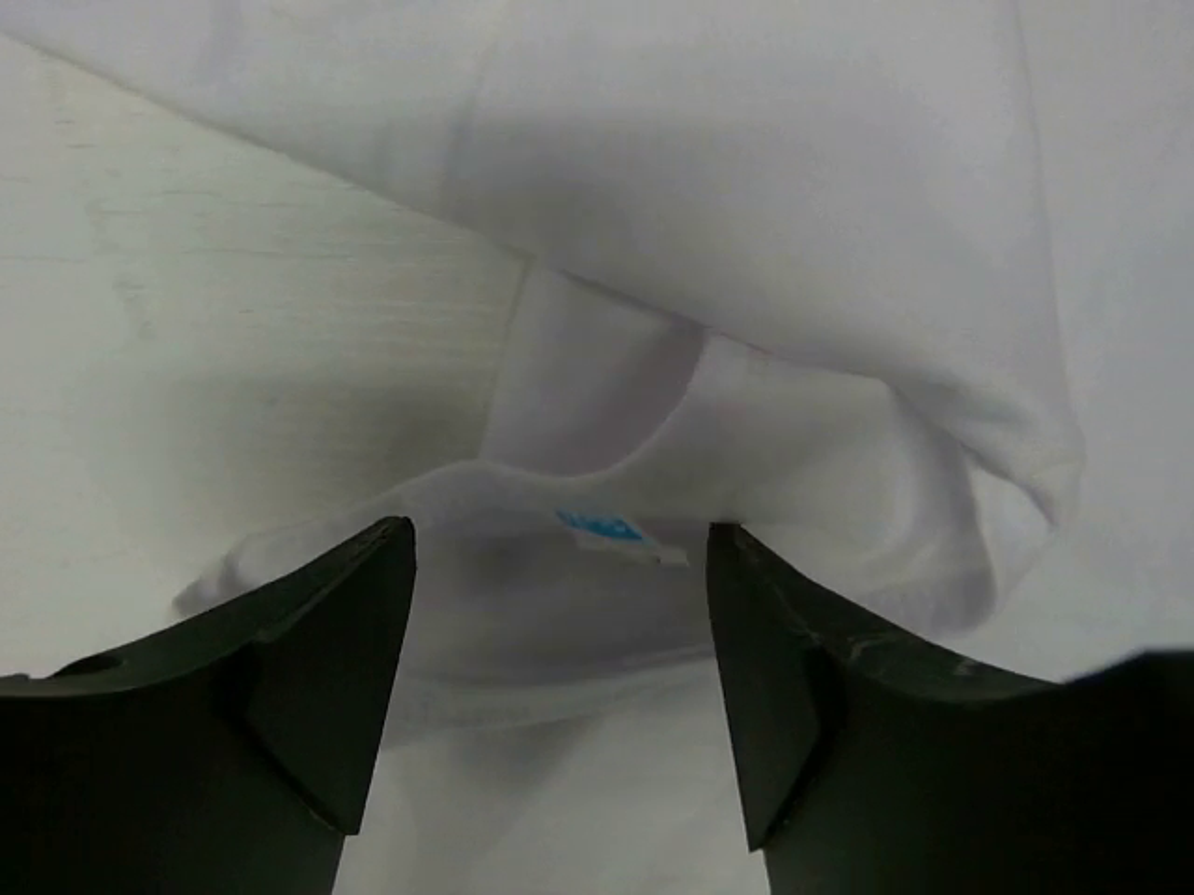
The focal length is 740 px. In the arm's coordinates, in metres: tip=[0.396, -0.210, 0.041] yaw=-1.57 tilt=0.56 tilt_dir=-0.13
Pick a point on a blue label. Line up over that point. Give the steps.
Blue label: at (605, 528)
Where the gripper would land: (555, 522)
Offset right in the image ≈ 0.011 m
Offset up in the image ≈ -0.002 m
Image right, in the arm's axes = (cos(yaw), sin(yaw)) = (cos(-1.57), sin(-1.57)) = (0.001, -1.000)
Image up, in the arm's axes = (-sin(yaw), cos(yaw)) = (1.000, 0.001)
Move = offset right · image right + offset up · image up = 0.011 · (0.001, -1.000) + (-0.002) · (1.000, 0.001) = (-0.002, -0.011) m
Target = tip + move = (0.396, -0.210) + (-0.002, -0.011) = (0.394, -0.221) m
Distance to move = √((-0.002)² + (-0.011)²) = 0.011 m
Lined up before the move (within 0.02 m)? 0.011 < 0.02, so yes
